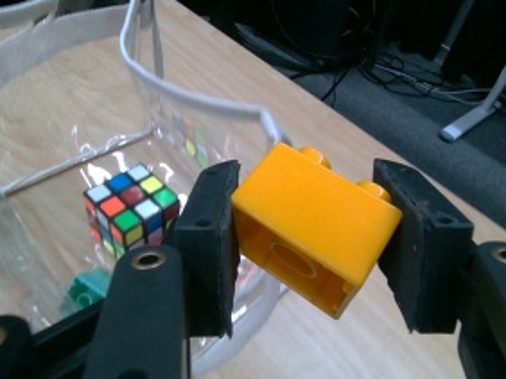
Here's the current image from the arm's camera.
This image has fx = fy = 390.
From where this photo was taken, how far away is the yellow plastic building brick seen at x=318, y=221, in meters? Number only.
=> 0.082
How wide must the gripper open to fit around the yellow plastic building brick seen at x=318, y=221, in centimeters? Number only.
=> 3.2
